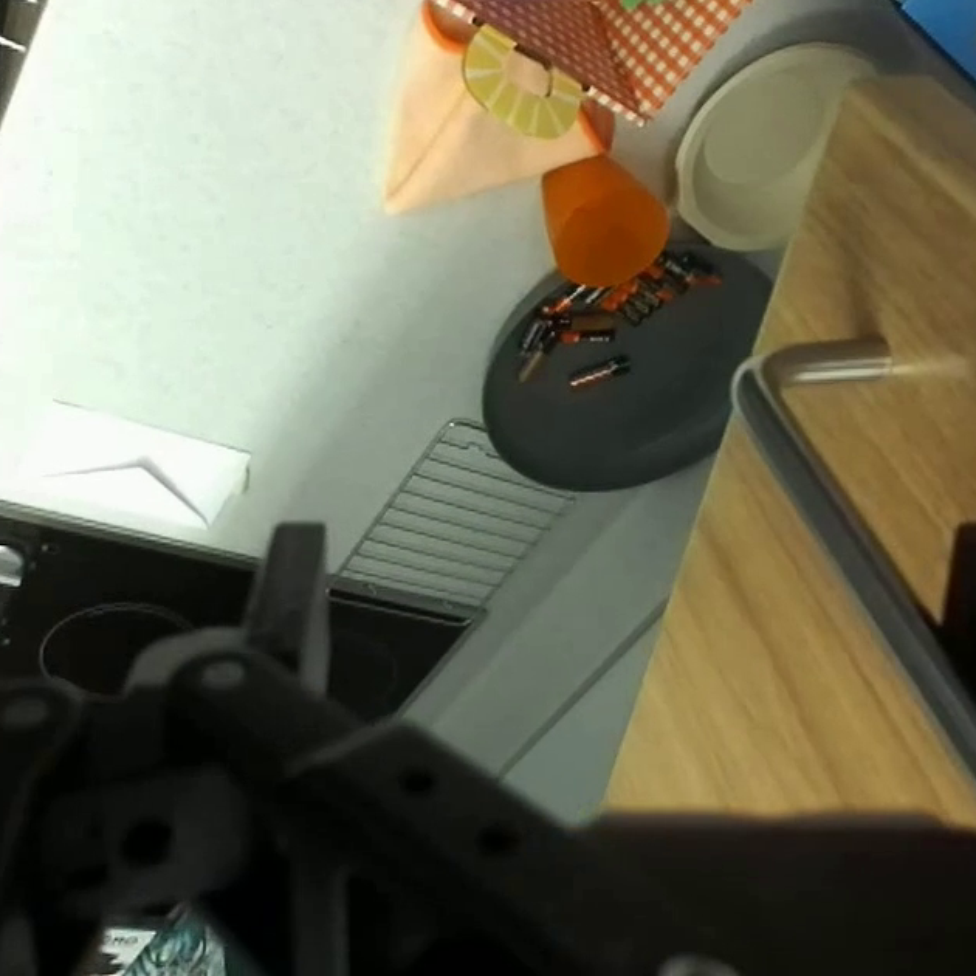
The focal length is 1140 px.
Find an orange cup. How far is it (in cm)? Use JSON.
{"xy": [603, 211], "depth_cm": 76.0}
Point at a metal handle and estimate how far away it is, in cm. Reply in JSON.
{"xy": [939, 687], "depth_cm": 14.8}
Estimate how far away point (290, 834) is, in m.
0.096
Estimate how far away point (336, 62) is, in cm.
71.7
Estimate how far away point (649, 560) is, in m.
1.054
